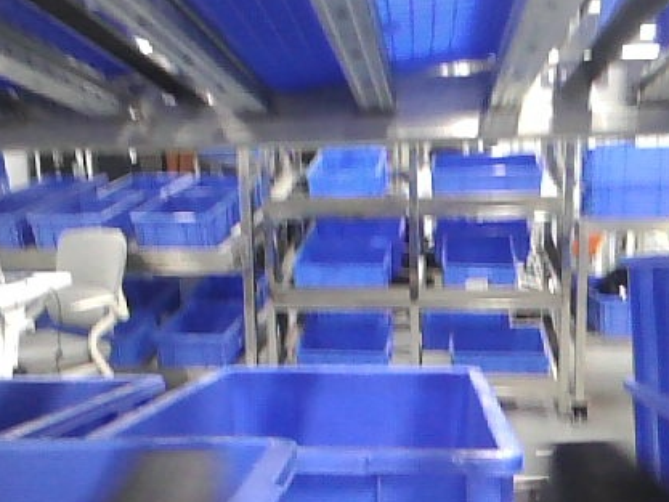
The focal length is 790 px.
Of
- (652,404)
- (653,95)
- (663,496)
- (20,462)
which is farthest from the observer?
(653,95)

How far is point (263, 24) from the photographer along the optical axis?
75.6 cm

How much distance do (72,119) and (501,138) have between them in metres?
0.56

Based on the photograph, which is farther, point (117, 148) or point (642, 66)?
point (117, 148)

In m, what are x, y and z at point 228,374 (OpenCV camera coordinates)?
(-0.141, 0.165, 1.053)

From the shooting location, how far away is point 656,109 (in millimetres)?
970

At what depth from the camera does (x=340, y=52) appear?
71.6 centimetres

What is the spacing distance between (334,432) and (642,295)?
0.42 meters

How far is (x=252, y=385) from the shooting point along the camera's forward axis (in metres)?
1.05

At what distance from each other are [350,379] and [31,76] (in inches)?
20.45

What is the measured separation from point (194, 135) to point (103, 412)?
0.39 metres

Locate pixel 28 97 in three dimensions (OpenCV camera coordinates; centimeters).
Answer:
(-42.3, -21.2, 112.2)

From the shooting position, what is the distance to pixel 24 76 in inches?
32.79

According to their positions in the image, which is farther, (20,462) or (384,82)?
(384,82)

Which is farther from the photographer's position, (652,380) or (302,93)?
(302,93)

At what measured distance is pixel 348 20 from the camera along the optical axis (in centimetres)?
62.3

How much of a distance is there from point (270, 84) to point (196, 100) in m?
0.15

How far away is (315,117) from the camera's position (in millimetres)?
1008

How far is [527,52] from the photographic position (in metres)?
0.71

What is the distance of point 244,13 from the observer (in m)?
0.72

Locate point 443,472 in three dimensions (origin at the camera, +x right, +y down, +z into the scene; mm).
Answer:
(81, 164, 580)

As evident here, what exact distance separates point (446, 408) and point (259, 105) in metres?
0.44

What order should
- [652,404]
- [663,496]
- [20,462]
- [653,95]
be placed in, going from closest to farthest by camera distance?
[663,496] < [20,462] < [652,404] < [653,95]
